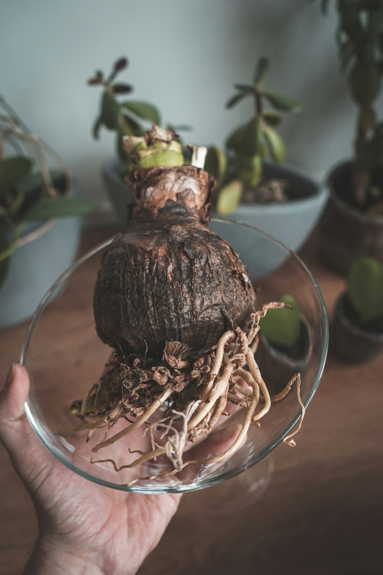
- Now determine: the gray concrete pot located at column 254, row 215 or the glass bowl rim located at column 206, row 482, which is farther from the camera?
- the gray concrete pot
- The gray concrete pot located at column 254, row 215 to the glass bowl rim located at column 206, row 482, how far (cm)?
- 26.2cm
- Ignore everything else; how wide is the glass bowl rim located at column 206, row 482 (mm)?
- 172mm
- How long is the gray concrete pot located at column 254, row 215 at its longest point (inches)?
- 8.0in
